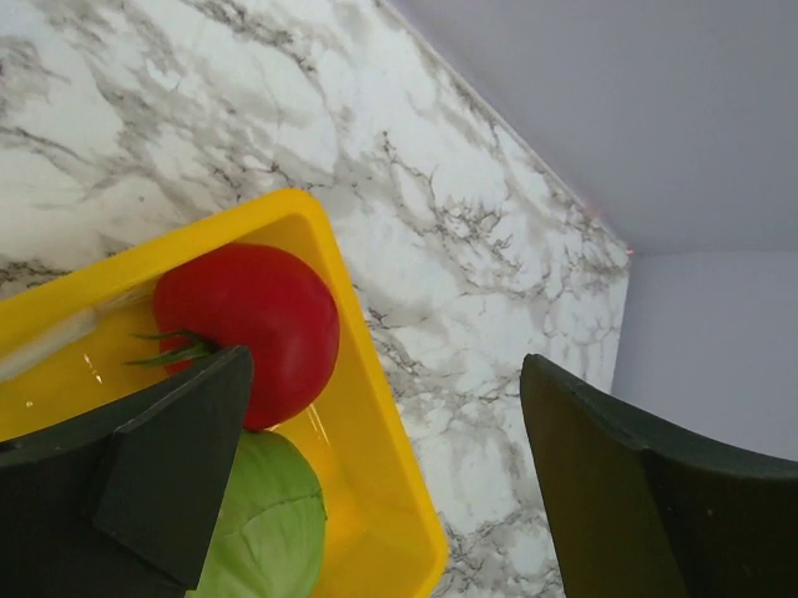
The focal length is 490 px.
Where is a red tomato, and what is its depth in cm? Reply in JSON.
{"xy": [253, 295], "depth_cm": 19.1}
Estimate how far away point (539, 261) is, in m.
0.488
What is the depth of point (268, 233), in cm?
22.4
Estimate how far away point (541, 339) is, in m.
0.499
